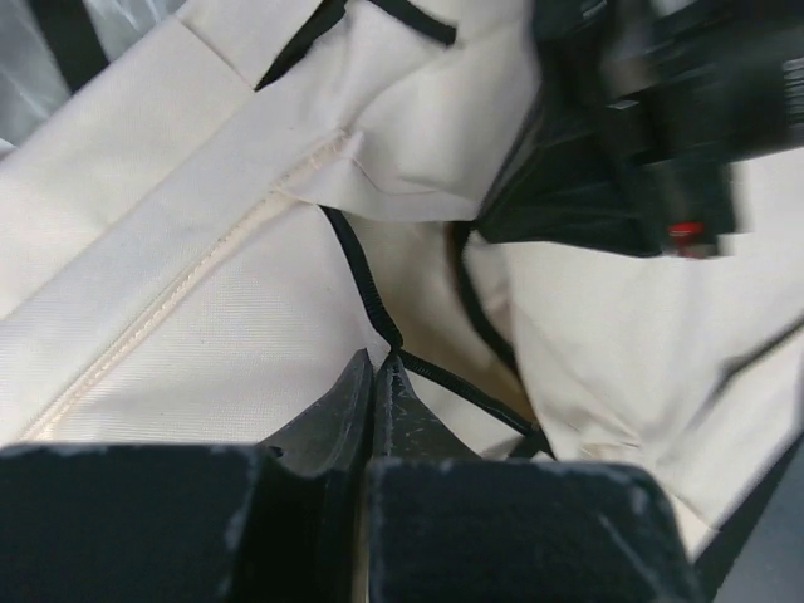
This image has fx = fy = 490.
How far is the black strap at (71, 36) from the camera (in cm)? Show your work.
Actual span ~ 2.5 cm
Edge pixels: (50, 47), (93, 27)
Span in the image = sqrt((93 - 50)**2 + (47 - 27)**2) = 47 px
Depth = focal length * actual span / span in the image = 490 * 2.5 / 47 = 26.1 cm
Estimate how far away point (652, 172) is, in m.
0.14
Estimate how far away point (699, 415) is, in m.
0.27
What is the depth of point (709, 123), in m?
0.12
